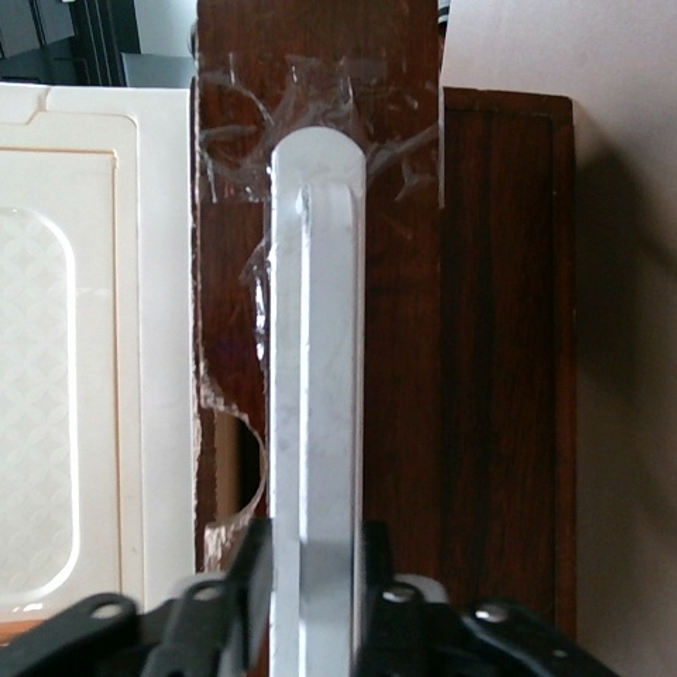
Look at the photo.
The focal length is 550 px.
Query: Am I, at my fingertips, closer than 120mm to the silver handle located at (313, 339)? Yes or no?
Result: Yes
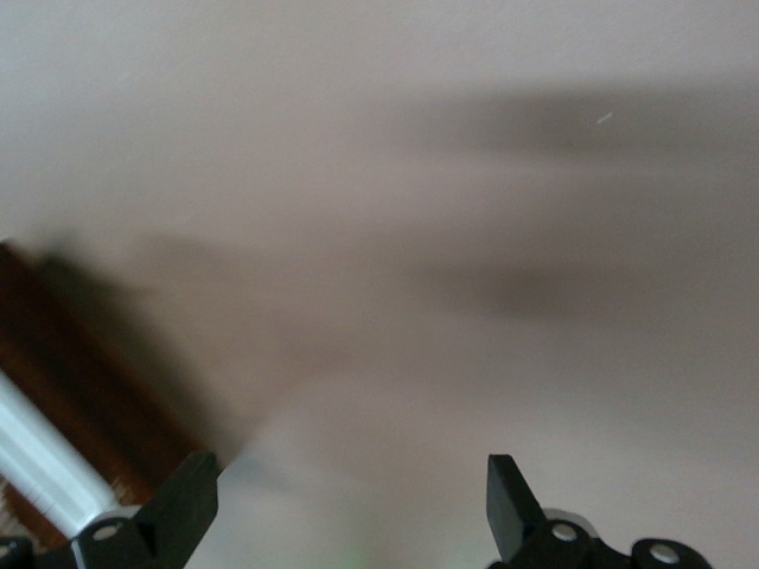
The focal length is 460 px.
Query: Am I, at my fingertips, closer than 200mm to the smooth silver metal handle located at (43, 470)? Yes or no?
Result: No
